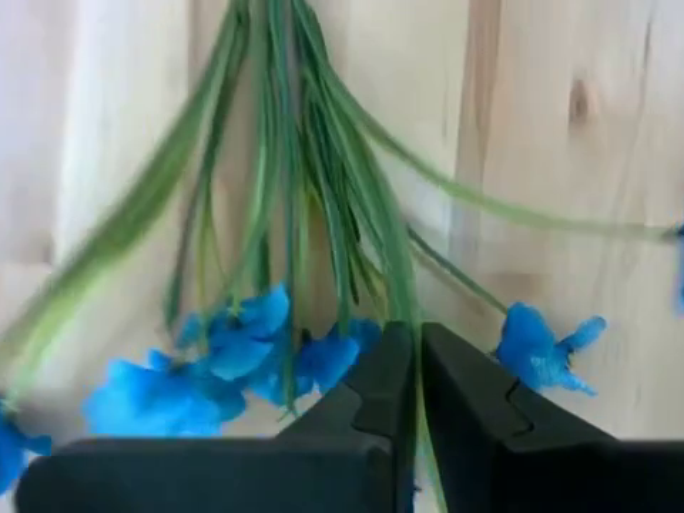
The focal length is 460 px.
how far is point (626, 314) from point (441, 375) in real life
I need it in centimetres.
12.7 centimetres

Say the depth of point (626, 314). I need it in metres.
0.168 metres

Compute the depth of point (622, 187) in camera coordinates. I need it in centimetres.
16.8 centimetres

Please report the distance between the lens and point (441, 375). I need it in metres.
0.080 metres

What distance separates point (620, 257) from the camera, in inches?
6.6 inches

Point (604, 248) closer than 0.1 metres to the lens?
nope

